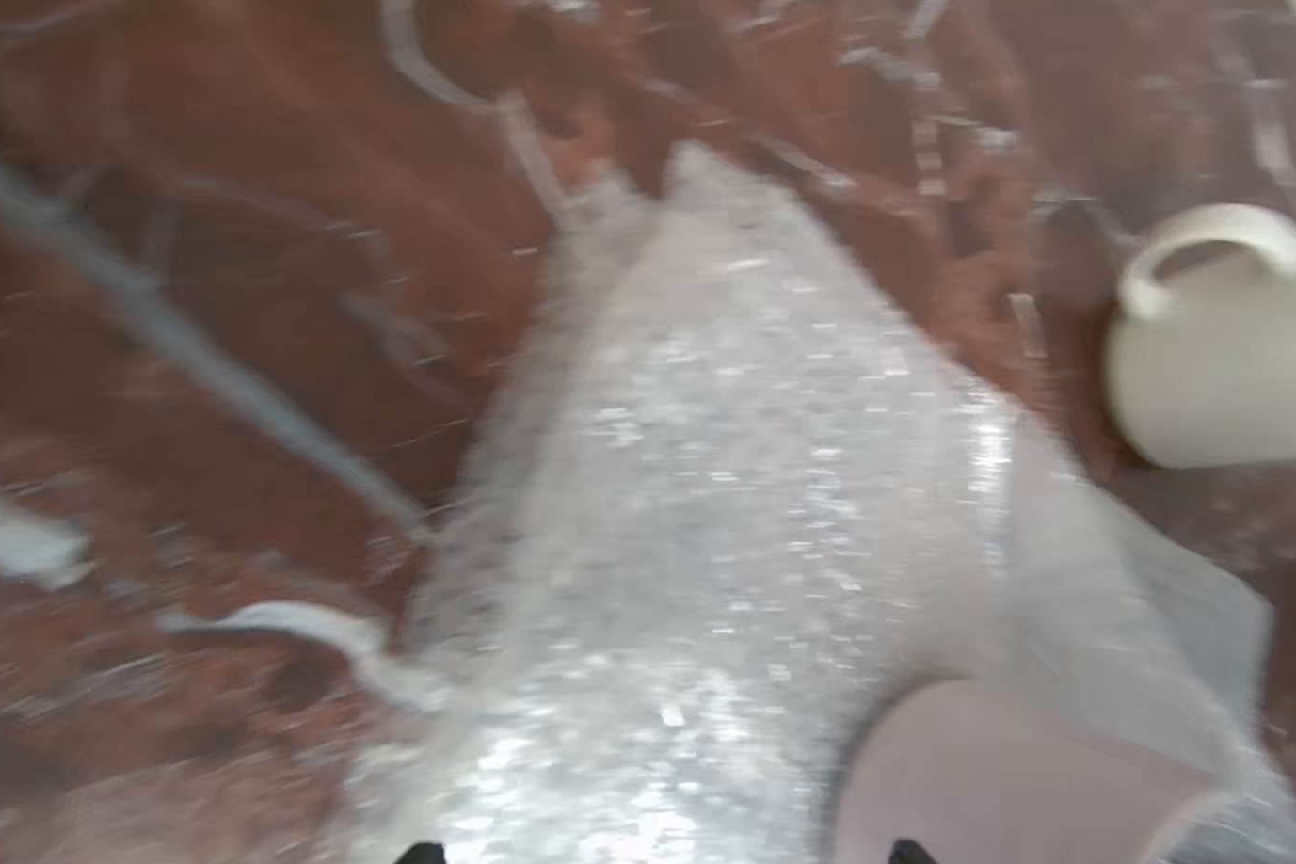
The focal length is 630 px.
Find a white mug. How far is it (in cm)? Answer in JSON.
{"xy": [1285, 351], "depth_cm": 22.8}
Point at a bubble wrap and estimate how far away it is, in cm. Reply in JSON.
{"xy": [764, 524], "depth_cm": 21.0}
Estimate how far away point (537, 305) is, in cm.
18.1
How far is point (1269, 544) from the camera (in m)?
0.35
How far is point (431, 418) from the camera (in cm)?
16.8
